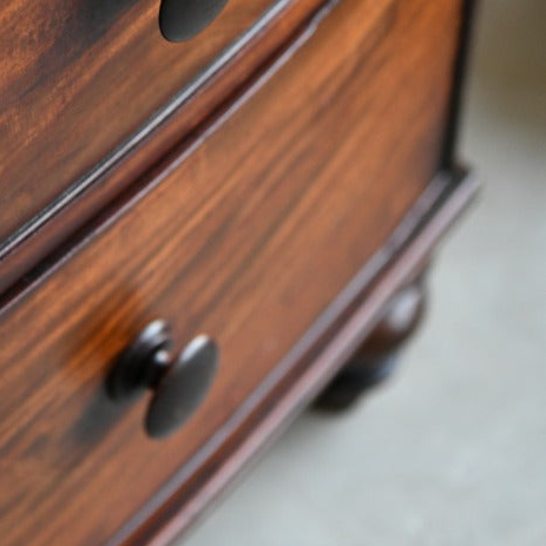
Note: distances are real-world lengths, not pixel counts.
The vector from the spot at pixel (317,326) to the spot at pixel (77,130) has a length of 1 foot.
From the lens, the turned wooden foot at (376,350) is about 4 feet away.
The distance between the camera and the spot at pixel (317,326) comes out to 4 feet.
The spot at pixel (333,423) lies at roughly 5 feet from the camera.
